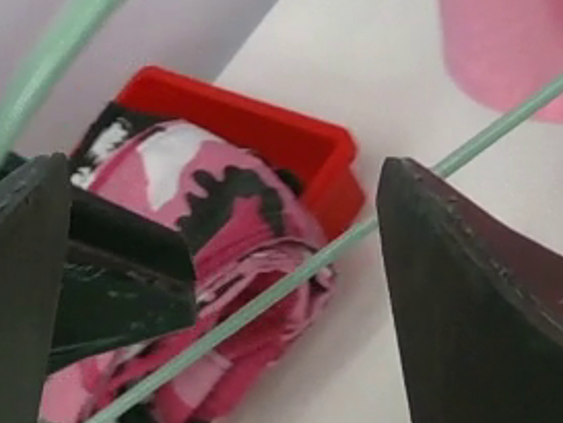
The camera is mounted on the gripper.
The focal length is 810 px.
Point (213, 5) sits 88.6 cm from the camera.
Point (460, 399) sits 11.3 cm from the camera.
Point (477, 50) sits 40.3 cm from the camera.
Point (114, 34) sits 81.3 cm from the camera.
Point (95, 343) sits 19.5 cm from the camera.
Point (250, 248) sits 57.6 cm from the camera.
